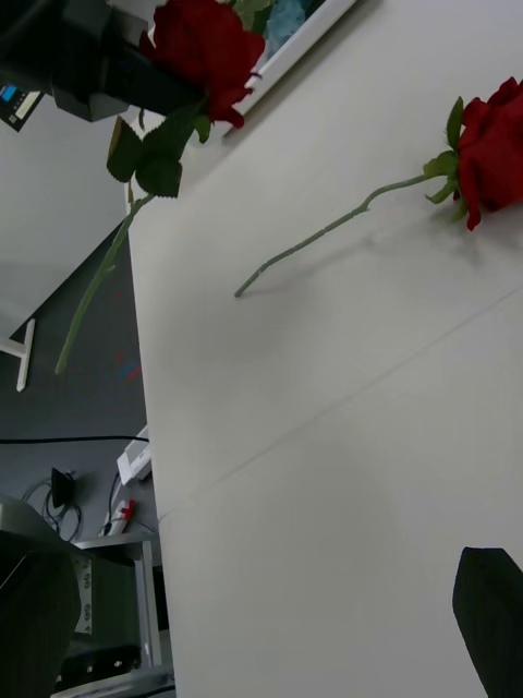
| point (x=149, y=216) depth estimate | 69.4 cm |
| Distance (point (x=168, y=254), point (x=90, y=84)) | 34.4 cm |
| nearer the camera, point (x=390, y=280) or point (x=90, y=84) | point (x=90, y=84) |
| measured distance point (x=390, y=280) to point (x=149, y=216) | 47.7 cm |
| nearest to cam (point (x=168, y=254)|point (x=179, y=82)) | point (x=179, y=82) |
| farther from camera (point (x=474, y=88) vs point (x=111, y=656)) | point (x=111, y=656) |
| range point (x=474, y=88) to point (x=179, y=82) | 26.4 cm |
